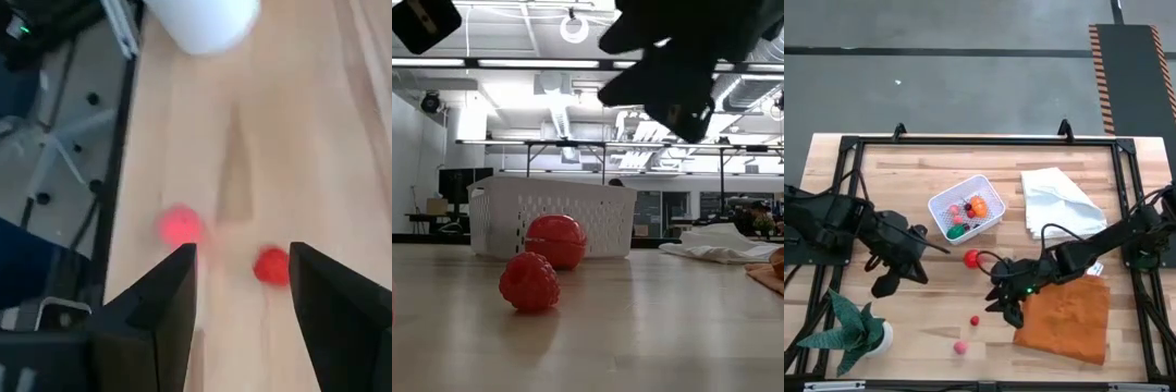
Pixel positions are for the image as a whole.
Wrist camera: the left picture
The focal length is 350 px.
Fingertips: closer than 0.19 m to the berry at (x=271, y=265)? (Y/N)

Y

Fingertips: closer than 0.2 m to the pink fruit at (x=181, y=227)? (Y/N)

Y

